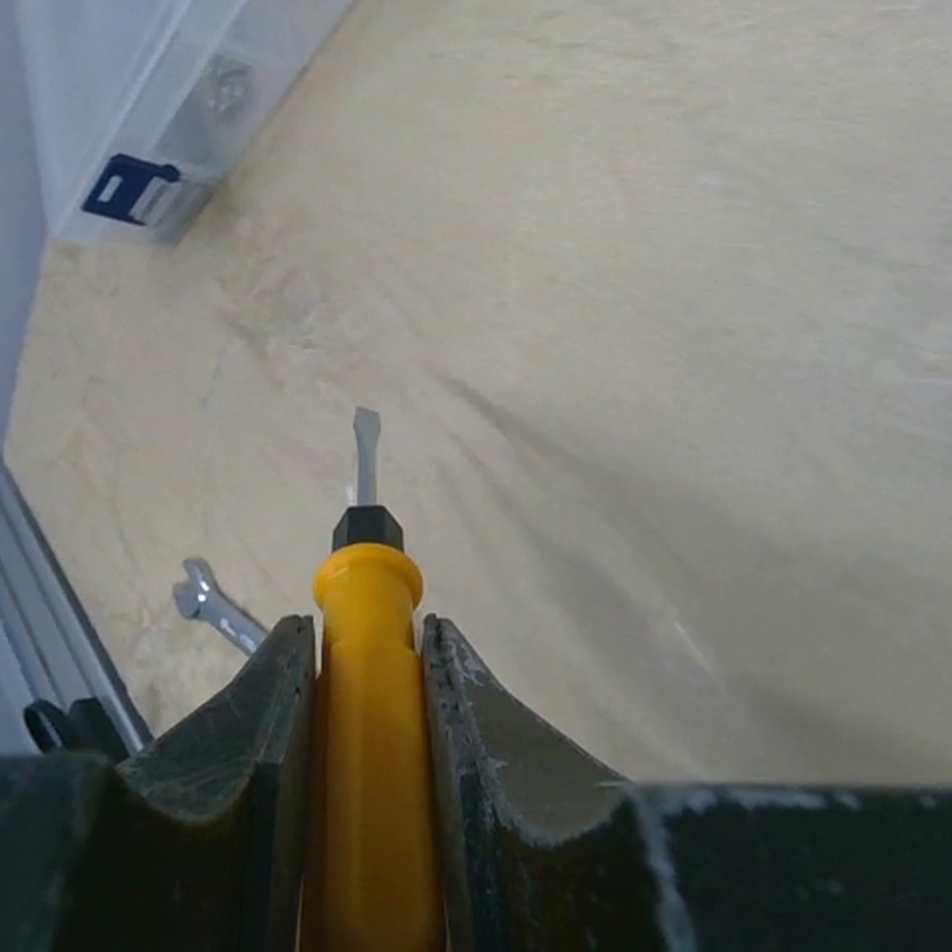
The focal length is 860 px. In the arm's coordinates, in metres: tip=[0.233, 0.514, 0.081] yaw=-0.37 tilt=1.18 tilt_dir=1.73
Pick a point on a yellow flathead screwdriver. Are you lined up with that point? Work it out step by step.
Yellow flathead screwdriver: pixel (369, 584)
Where the gripper would land if it went straight down: (573, 628)
Offset right in the image ≈ 0.011 m (as if seen from straight overhead; perspective puts the point's pixel left of the landing spot)
Offset up in the image ≈ 0.010 m
Image right, in the arm's axes = (cos(yaw), sin(yaw)) = (cos(-0.37), sin(-0.37)) = (0.932, -0.362)
Image up, in the arm's axes = (-sin(yaw), cos(yaw)) = (0.362, 0.932)
Move = offset right · image right + offset up · image up = 0.011 · (0.932, -0.362) + 0.010 · (0.362, 0.932) = (0.014, 0.005) m
New position = tip + move = (0.233, 0.514) + (0.014, 0.005) = (0.247, 0.519) m
Length of the move = √(0.014² + 0.005²) = 0.015 m
Lined up (within 0.02 m)? 0.015 < 0.02, so yes
